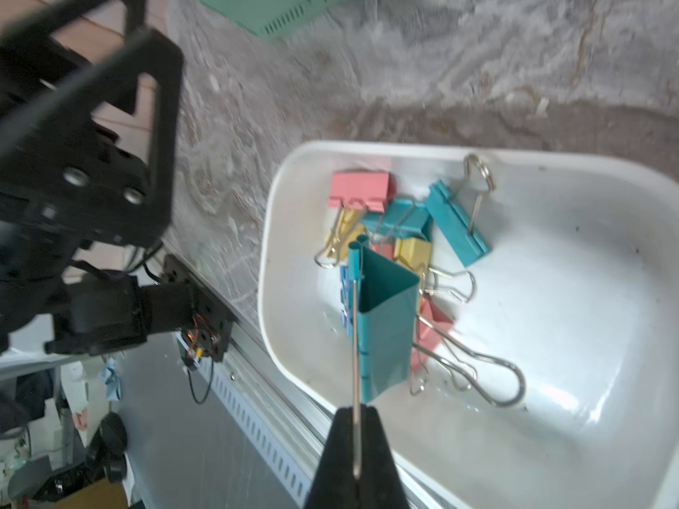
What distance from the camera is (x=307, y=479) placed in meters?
0.325

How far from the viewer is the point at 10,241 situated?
0.551ft

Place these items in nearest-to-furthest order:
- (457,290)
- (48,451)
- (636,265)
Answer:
(636,265) < (457,290) < (48,451)

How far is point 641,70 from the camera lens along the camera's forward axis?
14.5 centimetres

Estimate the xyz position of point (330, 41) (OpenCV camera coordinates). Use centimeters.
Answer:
(-0.7, -18.2, 27.9)

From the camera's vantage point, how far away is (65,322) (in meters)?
0.339

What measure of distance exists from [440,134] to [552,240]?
0.326 feet

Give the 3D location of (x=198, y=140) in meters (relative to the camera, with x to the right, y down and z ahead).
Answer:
(-0.197, -0.151, 0.448)

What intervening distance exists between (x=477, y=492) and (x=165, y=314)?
1.289 ft

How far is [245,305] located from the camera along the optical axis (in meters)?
0.388

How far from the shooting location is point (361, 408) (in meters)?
0.090

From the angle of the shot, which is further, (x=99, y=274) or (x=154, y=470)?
(x=154, y=470)

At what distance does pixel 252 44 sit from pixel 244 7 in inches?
2.90

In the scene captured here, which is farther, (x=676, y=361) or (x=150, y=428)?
(x=150, y=428)

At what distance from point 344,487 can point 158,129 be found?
147mm

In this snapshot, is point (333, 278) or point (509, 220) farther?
point (333, 278)

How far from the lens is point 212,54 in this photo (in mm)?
413

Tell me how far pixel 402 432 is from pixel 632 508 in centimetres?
10.8

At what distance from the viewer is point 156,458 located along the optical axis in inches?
23.54

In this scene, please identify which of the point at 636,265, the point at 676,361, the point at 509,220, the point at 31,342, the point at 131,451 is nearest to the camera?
the point at 676,361

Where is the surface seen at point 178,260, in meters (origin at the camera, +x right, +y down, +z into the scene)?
(-0.252, 0.009, 0.507)

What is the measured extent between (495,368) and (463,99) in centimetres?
17.0

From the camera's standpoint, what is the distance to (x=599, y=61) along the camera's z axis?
155 mm
